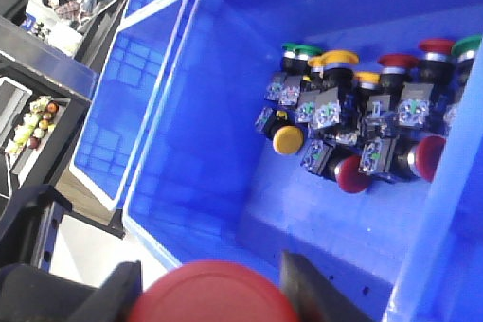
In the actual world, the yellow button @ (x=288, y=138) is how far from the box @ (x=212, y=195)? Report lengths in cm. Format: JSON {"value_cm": 12.8}
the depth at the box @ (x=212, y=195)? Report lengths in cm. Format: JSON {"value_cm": 61.5}
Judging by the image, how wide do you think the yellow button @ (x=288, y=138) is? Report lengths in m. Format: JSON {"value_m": 0.037}
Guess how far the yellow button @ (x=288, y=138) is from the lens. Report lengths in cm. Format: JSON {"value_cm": 55.9}
